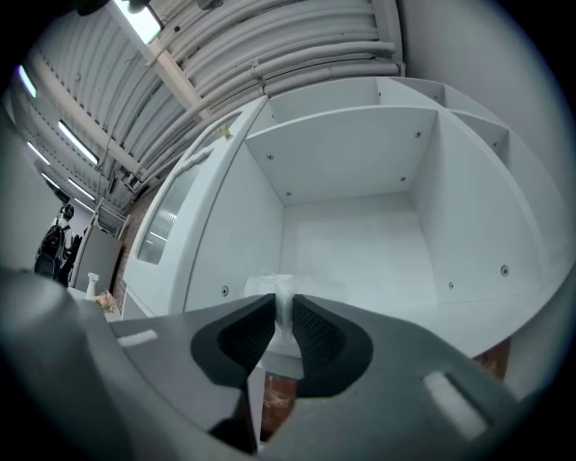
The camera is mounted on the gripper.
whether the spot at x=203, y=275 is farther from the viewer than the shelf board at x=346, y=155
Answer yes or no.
no
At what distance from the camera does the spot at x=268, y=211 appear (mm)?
approx. 322 mm
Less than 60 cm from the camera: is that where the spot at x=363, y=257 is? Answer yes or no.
yes
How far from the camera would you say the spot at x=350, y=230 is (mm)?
approx. 328 mm
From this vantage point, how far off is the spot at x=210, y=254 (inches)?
approx. 6.1 in
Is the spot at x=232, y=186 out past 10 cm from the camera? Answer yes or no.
yes
